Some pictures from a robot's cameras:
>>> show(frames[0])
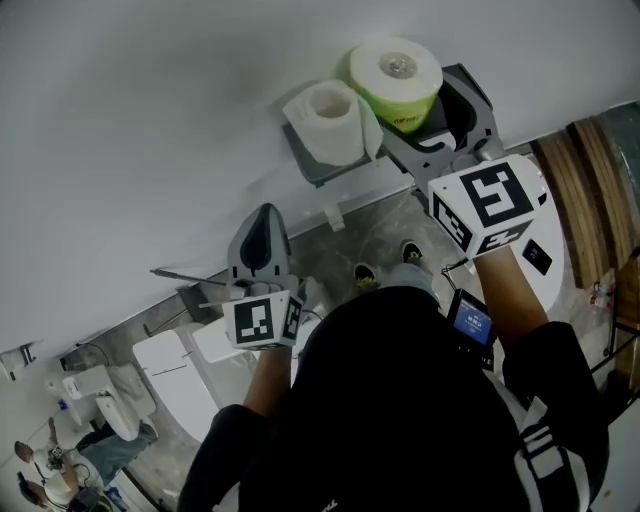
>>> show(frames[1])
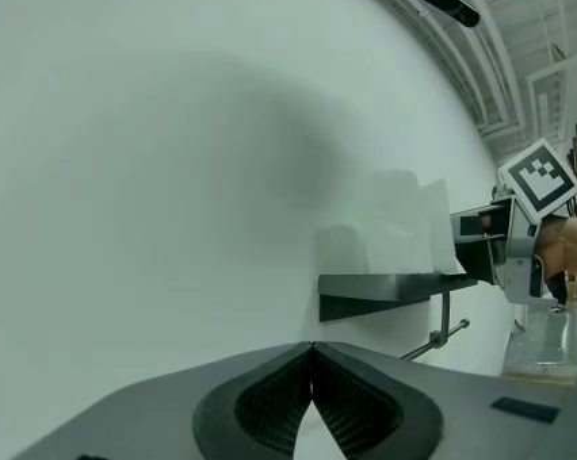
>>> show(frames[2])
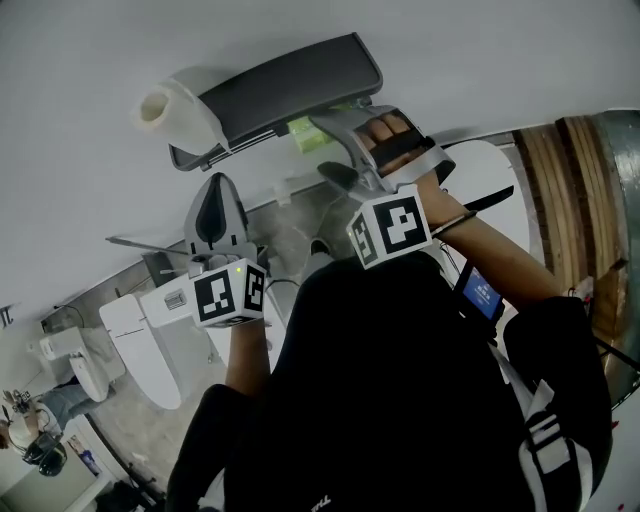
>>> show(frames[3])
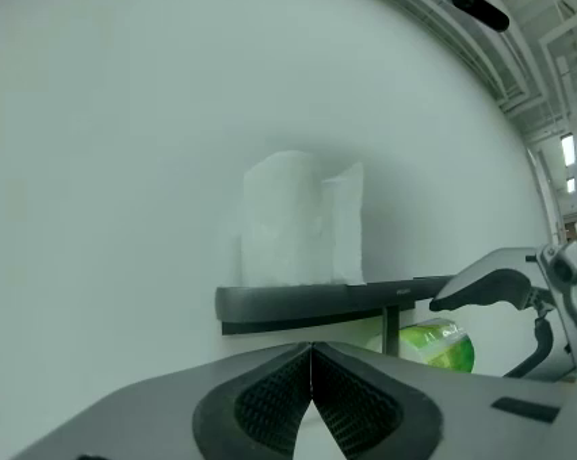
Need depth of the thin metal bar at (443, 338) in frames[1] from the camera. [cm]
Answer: About 18.7 cm
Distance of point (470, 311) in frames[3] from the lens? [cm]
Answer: About 32.4 cm
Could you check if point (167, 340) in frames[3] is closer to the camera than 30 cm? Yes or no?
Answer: Yes
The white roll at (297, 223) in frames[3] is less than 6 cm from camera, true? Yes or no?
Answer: No
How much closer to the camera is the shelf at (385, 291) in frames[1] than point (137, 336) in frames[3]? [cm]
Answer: 2.5 cm
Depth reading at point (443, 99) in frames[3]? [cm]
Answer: About 53.2 cm
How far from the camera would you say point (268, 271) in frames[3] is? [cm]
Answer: About 13.3 cm
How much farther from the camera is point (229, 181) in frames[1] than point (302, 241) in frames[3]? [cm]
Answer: 4.0 cm
